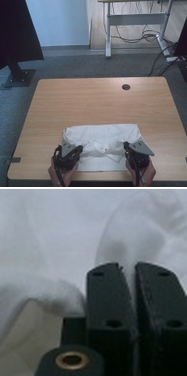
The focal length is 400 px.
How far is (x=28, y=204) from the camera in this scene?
183 mm

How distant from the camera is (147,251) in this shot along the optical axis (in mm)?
115

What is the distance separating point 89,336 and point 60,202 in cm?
12.4

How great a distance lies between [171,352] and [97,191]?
0.459 feet

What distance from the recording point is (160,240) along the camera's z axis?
0.383 feet

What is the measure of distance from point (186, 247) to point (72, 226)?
7.6 centimetres

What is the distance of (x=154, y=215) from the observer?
0.382ft

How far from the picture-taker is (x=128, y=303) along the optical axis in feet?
0.28

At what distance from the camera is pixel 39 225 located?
17.9cm

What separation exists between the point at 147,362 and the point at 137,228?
0.148 ft

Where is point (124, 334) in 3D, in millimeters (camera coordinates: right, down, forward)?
(6, 10, 78)

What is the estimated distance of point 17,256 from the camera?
167 millimetres

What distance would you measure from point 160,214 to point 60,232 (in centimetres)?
7.2

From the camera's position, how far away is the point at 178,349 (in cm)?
7.6

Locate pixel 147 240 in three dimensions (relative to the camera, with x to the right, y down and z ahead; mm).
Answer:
(15, -12, 114)

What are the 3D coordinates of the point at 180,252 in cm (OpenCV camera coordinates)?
(2.5, -0.9, 11.7)

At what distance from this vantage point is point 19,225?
17.4 centimetres
